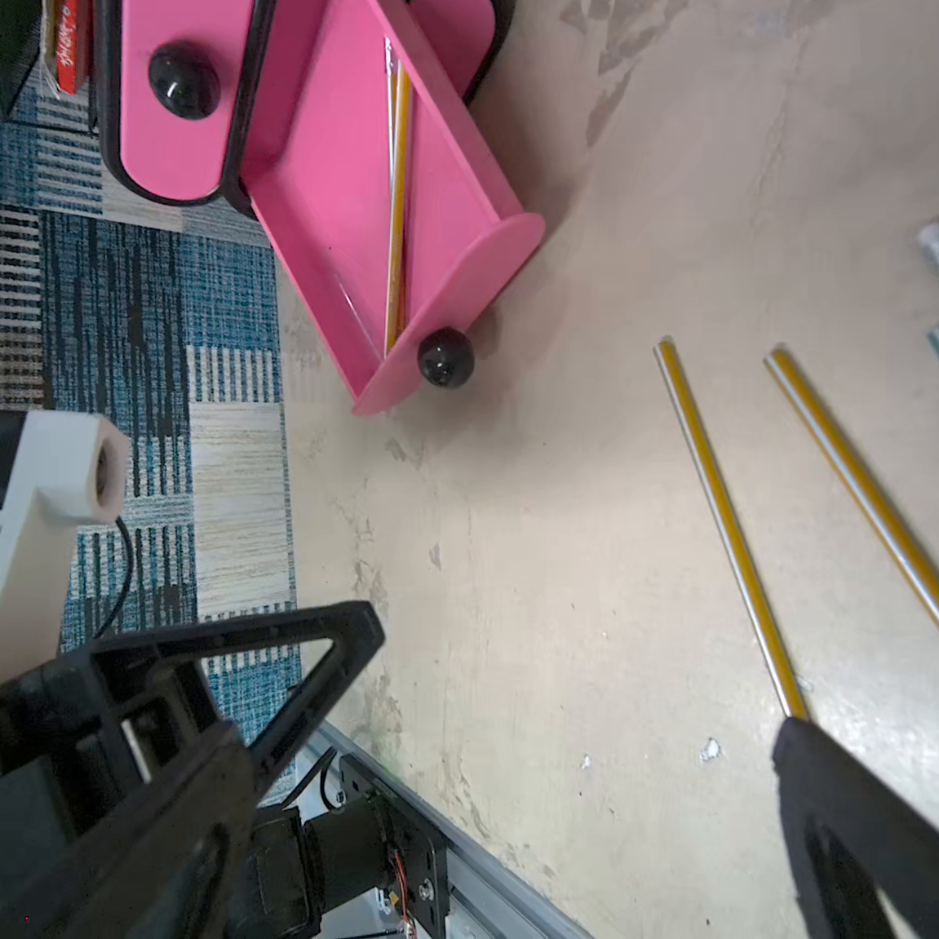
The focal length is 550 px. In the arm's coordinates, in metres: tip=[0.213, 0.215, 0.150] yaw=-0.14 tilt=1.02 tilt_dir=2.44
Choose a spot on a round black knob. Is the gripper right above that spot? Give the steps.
Round black knob: pixel (186, 84)
Where the gripper would land: (864, 619)
Gap right in the picture ≈ -0.230 m
Gap up in the picture ≈ 0.214 m
Picture right, in the arm's axes = (cos(yaw), sin(yaw)) = (cos(-0.14), sin(-0.14)) = (0.990, -0.140)
Picture up, in the arm's axes = (-sin(yaw), cos(yaw)) = (0.140, 0.990)
Move = gap right * picture right + gap up * picture up = -0.230 * (0.990, -0.140) + 0.214 * (0.140, 0.990) = (-0.198, 0.244) m
Goal = tip + move = (0.213, 0.215) + (-0.198, 0.244) = (0.015, 0.459) m
Distance to move = sqrt((-0.198)^2 + 0.244^2) = 0.314 m
Lined up (within 0.02 m)? 0.314 >= 0.02, so no
